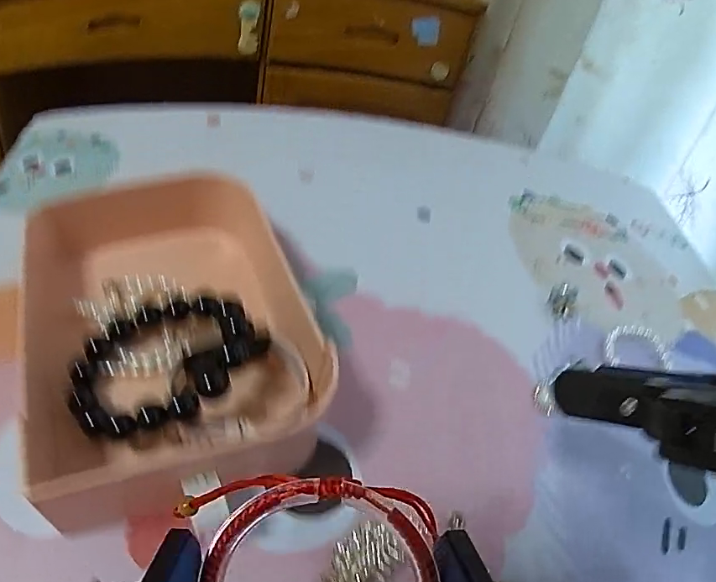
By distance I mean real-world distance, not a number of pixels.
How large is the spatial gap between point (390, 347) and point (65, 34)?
801 millimetres

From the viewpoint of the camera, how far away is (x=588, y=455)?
0.873ft

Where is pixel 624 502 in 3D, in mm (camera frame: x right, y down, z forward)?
(156, 111, 249)

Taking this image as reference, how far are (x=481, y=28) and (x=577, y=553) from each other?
864 mm

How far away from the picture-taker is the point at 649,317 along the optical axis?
373mm

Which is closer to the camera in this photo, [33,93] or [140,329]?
[140,329]

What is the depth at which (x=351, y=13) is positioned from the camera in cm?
76.7

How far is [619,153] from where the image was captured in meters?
0.584

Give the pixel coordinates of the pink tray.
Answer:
(61, 480)

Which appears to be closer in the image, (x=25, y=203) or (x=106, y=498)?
(x=106, y=498)

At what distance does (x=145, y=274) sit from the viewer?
0.941 ft

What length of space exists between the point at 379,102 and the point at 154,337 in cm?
75.8

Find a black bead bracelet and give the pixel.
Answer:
[162,371]

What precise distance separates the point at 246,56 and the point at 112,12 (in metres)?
0.239

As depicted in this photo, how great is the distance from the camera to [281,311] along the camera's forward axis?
0.262 metres

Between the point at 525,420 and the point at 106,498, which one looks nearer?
the point at 106,498

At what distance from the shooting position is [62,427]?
0.644 ft

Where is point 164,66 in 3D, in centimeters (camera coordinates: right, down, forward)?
(-31.6, -40.6, 79.6)

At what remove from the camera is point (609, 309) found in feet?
1.194
